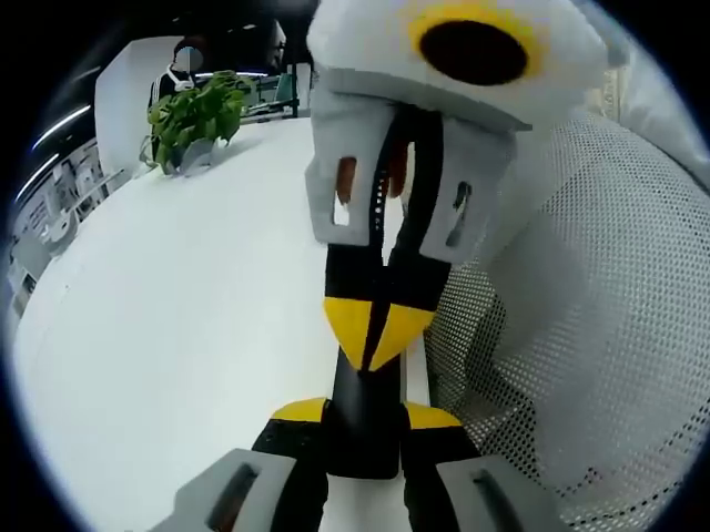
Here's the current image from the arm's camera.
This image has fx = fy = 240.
Point 217,314 closer than 22 cm to the lens? True or false?
True
Estimate how far from the lens the white table @ 166,310 is.
15.8 cm
What's the as-the-crow-flies distance from the white table @ 166,310 to the black remote @ 362,438?
20.0 cm
What depth does the camera see the black remote @ 362,438 at?
9.8 cm
Find the depth of point 184,236.
23.7 cm
